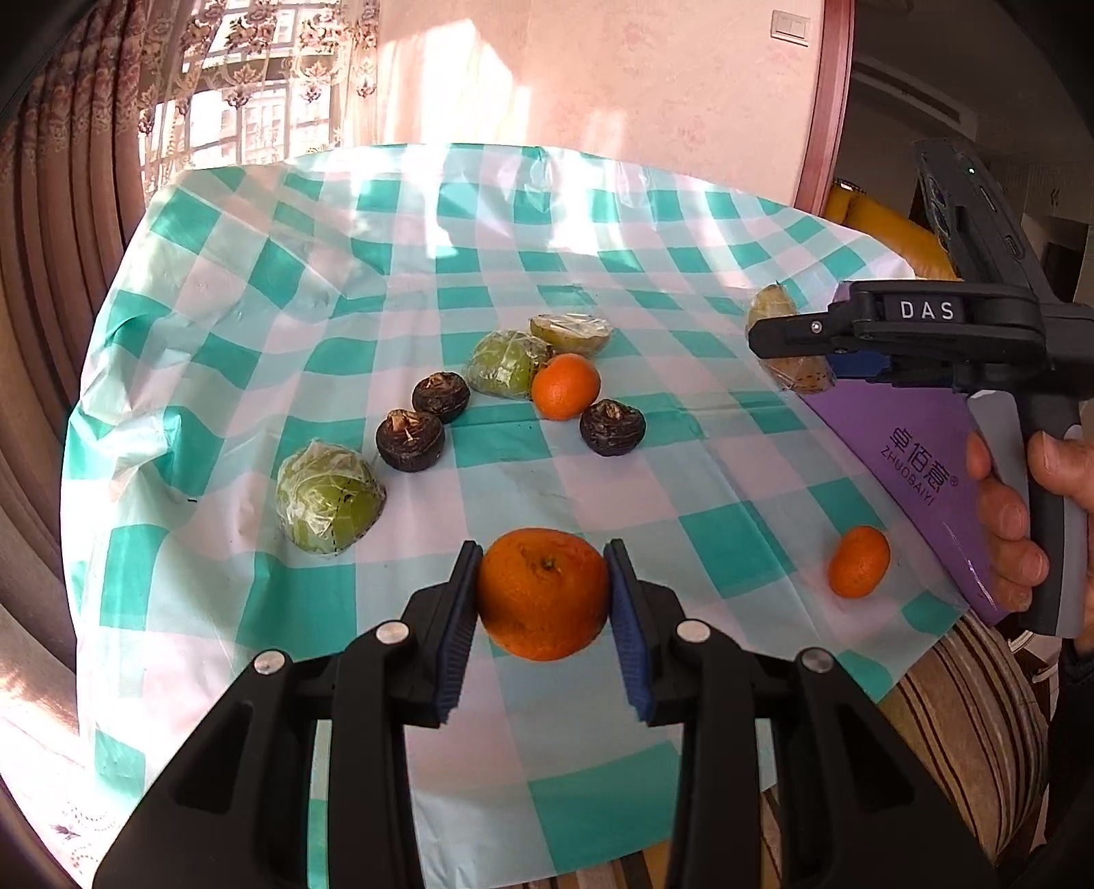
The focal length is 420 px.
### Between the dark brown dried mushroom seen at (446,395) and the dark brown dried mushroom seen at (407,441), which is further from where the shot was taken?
the dark brown dried mushroom seen at (446,395)

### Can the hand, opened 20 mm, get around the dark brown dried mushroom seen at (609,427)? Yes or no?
no

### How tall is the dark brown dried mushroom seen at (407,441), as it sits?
roughly 25 mm

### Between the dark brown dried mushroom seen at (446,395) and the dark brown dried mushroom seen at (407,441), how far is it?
roughly 47 mm

